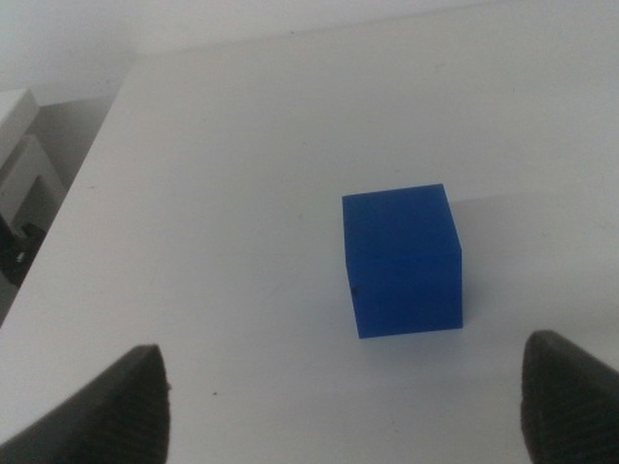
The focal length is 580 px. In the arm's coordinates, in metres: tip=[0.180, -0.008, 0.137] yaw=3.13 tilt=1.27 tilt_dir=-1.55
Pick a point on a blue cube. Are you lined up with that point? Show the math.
Blue cube: at (399, 224)
Spot straight below the gripper: below the picture
Error right in the picture ≈ 0.020 m
Error up in the picture ≈ 0.121 m
Picture right, in the arm's axes = (cos(yaw), sin(yaw)) = (cos(3.13), sin(3.13)) = (-1.000, 0.012)
Picture up, in the arm's axes = (-sin(yaw), cos(yaw)) = (-0.012, -1.000)
Move = error right × picture right + error up × picture up = 0.020 × (-1.000, 0.012) + 0.121 × (-0.012, -1.000) = (-0.021, -0.121) m
Goal = tip + move = (0.180, -0.008) + (-0.021, -0.121) = (0.159, -0.129) m
Distance to move = √((-0.021)² + (-0.121)²) = 0.123 m
Lined up (within 0.02 m)? 0.123 ≥ 0.02, so no
